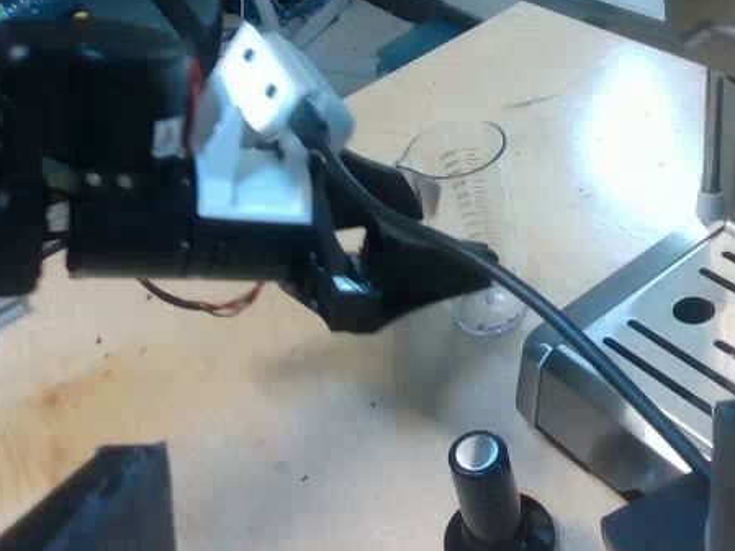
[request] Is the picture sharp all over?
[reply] No, it is rather soft and grainy, with the dark shape at the bottom left especially blurry.
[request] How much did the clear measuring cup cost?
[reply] The photo doesn't show any price, so I can't tell what it cost.
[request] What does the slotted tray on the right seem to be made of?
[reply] Shiny metal, probably stainless steel.
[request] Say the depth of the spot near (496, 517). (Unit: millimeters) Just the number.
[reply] 411
